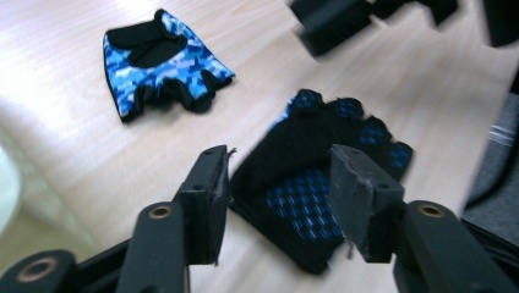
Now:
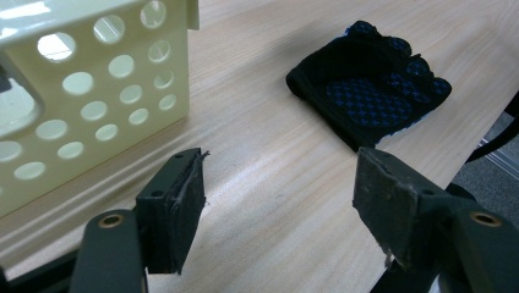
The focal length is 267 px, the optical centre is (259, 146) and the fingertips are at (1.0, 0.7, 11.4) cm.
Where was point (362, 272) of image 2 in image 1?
out of view
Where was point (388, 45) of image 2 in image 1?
[336, 115]
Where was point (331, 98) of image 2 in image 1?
[273, 210]
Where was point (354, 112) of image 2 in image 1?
[301, 224]
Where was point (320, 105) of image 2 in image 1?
[259, 226]
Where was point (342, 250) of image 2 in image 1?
out of view
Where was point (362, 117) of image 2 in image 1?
[311, 229]
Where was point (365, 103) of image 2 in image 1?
[313, 206]
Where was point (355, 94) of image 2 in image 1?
[301, 196]
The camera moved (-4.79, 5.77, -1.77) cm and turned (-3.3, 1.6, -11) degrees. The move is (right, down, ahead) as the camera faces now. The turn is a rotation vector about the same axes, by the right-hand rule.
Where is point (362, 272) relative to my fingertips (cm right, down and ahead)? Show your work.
In image 1: out of view, so can't triangulate
Depth: about 12.2 cm
Right of the camera = (x - centre x) * depth / focal length = (362 - 259) * 12.2 / 267 = 4.7 cm
Down from the camera = (y - centre y) * depth / focal length = (272 - 146) * 12.2 / 267 = 5.8 cm
From the fingertips = (right, down, depth) - fingertips = (4.7, 5.8, 12.2) - (1.0, 0.7, 11.4) = (3.7, 5.1, 0.8) cm
If I closed now, would that point be between the fingertips? no
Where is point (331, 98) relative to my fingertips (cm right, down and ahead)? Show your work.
In image 1: (273, 210)
Lens distortion: small
With the camera's turn undone = (273, 210) rotated by (3.3, -1.6, 11) degrees = (255, 195)
Parallax in y = 195 - 98 = 97 px
Pixels from centre = 195 - 146 = 49 px
Depth = (focal length * move down - pixels from centre * move ahead) / parallax = (267 * 5.77 - 49 * (-1.77)) / 97 = (1540.59 - (-86.73)) / 97 = 1627.32 / 97 = 16.8 cm
Right of the camera = (x - centre x) * depth / focal length = (331 - 259) * 16.8 / 267 = 4.5 cm
Down from the camera = (y - centre y) * depth / focal length = (98 - 146) * 16.8 / 267 = -3.0 cm
From the fingertips = (right, down, depth) - fingertips = (4.5, -3.0, 16.8) - (1.0, 0.7, 11.4) = (3.5, -3.7, 5.4) cm
If I closed now, would that point be between the fingertips? no
